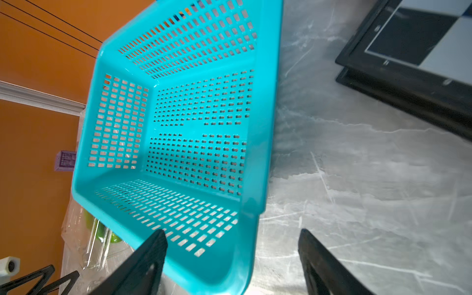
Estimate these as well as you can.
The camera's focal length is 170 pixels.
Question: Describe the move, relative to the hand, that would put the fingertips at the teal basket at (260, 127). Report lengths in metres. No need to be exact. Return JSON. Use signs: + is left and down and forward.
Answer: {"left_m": -0.02, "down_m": -0.05, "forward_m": 0.04}

